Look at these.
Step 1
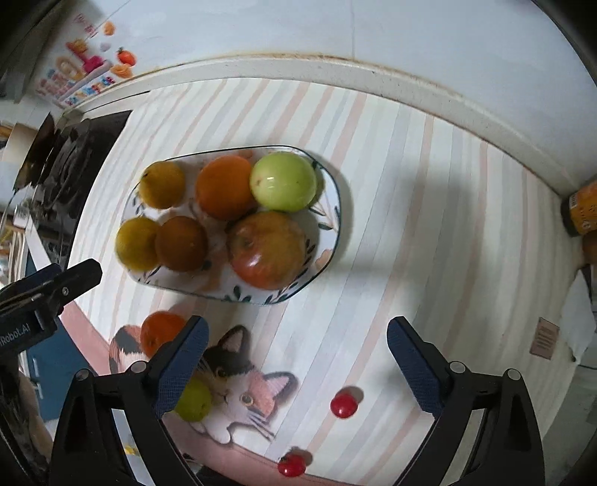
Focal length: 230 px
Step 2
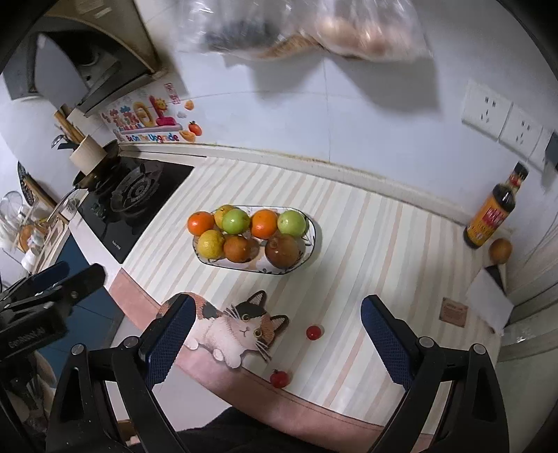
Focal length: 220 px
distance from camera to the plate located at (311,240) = 0.431 meters
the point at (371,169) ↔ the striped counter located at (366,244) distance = 0.180 meters
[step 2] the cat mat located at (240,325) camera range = 0.390 meters
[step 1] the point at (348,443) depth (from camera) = 0.186 meters
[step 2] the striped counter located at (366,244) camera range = 0.432 meters
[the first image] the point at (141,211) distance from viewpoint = 0.258 meters
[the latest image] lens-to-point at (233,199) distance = 0.565 meters
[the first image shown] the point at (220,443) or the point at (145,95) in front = the point at (220,443)
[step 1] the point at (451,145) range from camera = 0.219 meters
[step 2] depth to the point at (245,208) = 0.507 meters
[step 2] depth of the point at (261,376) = 0.333 meters
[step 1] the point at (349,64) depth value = 0.213 meters
